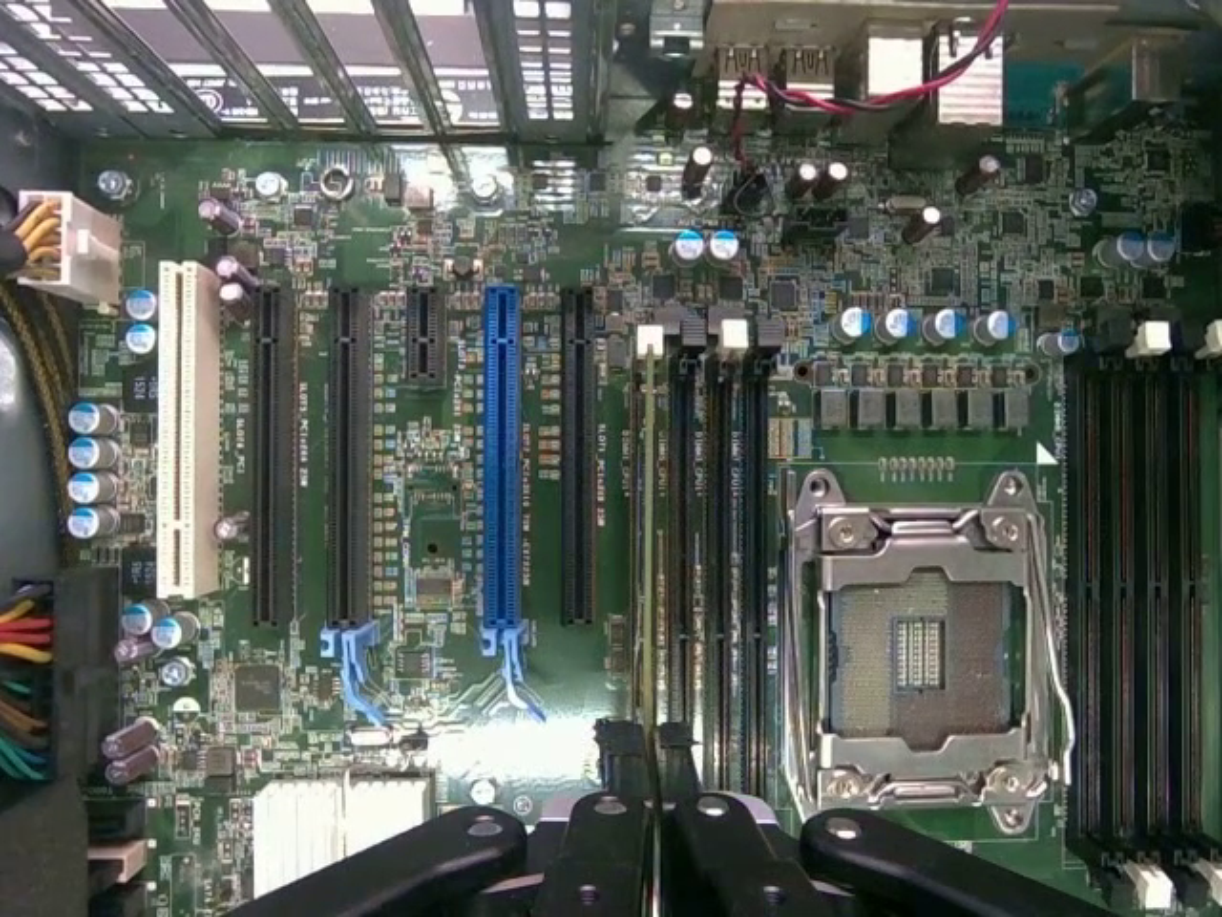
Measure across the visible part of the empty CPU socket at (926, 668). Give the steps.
True span ≈ 8.3 cm
Endpoints: (925, 804), (928, 504)
Span in the image = √((928 - 925)² + (804 - 504)²) = 300 px
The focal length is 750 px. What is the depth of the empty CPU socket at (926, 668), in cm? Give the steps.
Distance = focal length × true span / span in the image = 750 × 8.3 / 300 = 20.8 cm
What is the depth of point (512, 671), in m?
0.201
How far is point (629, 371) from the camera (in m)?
0.207
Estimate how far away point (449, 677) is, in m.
0.204
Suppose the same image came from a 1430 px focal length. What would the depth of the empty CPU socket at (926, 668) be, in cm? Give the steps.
Distance = focal length × true span / span in the image = 1430 × 8.3 / 300 = 39.6 cm
